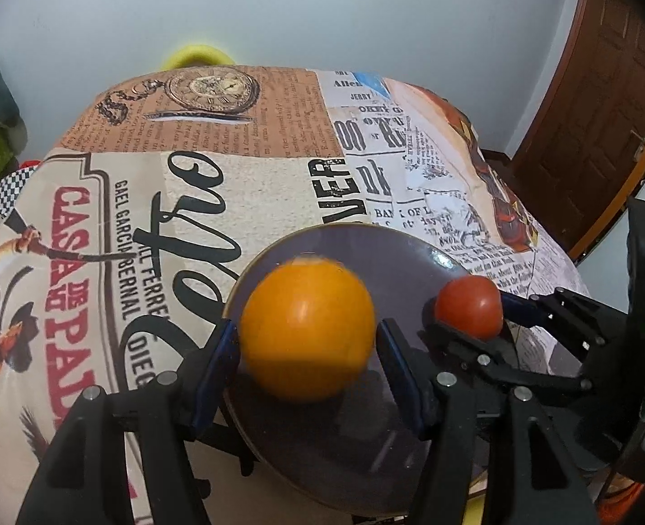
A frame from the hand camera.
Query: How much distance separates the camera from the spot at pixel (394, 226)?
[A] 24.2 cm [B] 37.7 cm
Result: [A]
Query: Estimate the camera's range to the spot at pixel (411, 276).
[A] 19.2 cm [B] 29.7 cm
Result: [A]
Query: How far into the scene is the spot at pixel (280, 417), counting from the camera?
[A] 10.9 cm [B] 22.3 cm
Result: [A]
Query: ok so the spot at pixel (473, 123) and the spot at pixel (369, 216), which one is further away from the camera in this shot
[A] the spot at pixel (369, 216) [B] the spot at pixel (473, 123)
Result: [B]
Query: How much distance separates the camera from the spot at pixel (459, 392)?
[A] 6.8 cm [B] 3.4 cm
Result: [A]
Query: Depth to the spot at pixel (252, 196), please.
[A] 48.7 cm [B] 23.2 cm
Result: [B]
